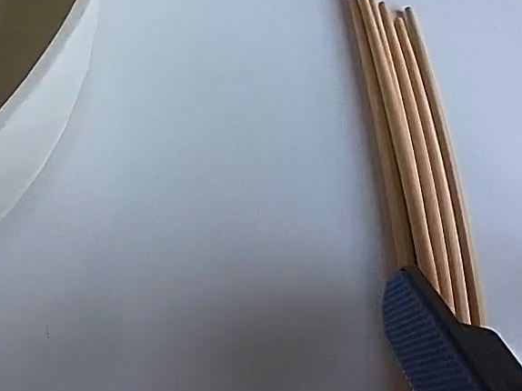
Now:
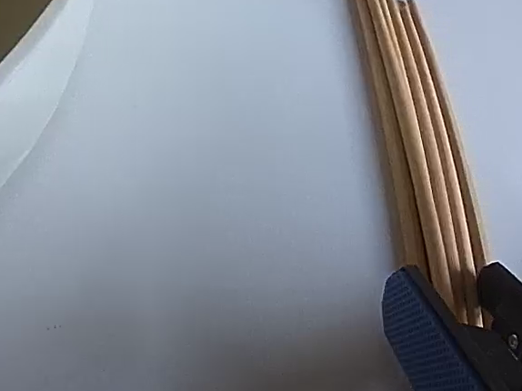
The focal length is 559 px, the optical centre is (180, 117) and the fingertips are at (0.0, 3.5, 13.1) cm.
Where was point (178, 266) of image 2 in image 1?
[179, 275]
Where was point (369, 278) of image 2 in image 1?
[363, 281]
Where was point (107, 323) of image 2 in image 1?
[110, 329]
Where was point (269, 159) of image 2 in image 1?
[266, 170]
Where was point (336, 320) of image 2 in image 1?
[331, 322]
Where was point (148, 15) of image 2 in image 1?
[149, 34]
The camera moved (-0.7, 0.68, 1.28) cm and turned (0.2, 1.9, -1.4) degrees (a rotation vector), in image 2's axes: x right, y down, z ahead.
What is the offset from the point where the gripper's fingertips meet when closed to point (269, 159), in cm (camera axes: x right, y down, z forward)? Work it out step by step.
Same point in image 1: (266, 170)
Lens distortion: small
Corrected for the turn = (266, 170) rotated by (-0.2, -1.9, 1.4) degrees = (246, 174)
Shift in x = 246 - 269 = -23 px
Pixels from centre = 246 - 180 = 66 px
Depth = (focal length * move right - pixels from centre * move ahead) / shift = (559 * (-0.7) - 66 * 1.28) / (-23) = (-391.3 - 84.48) / (-23) = -475.78 / (-23) = 20.7 cm
Right of the camera = (x - centre x) * depth / focal length = (269 - 180) * 20.7 / 559 = 3.3 cm
Down from the camera = (y - centre y) * depth / focal length = (159 - 117) * 20.7 / 559 = 1.6 cm
Offset = (right, down, depth) - fingertips = (3.3, 1.6, 20.7) - (0.0, 3.5, 13.1) = (3.3, -1.9, 7.6) cm
Between the fingers? no
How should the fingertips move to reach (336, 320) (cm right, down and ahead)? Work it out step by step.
Same point in image 1: (331, 322)
Lens distortion: significant, but it mostly cancels in the depth
Corrected for the turn = (331, 322) rotated by (-0.2, -1.9, 1.4) degrees = (306, 326)
Shift in x = 306 - 336 = -30 px
Pixels from centre = 306 - 180 = 126 px
Depth = (focal length * move right - pixels from centre * move ahead) / shift = (559 * (-0.7) - 126 * 1.28) / (-30) = (-391.3 - 161.28) / (-30) = -552.58 / (-30) = 18.4 cm
Right of the camera ~ 5.5 cm
Down from the camera ~ 7.2 cm
Offset = (right, down, depth) - fingertips = (5.5, 7.2, 18.4) - (0.0, 3.5, 13.1) = (5.5, 3.7, 5.3) cm
Between the fingers? no
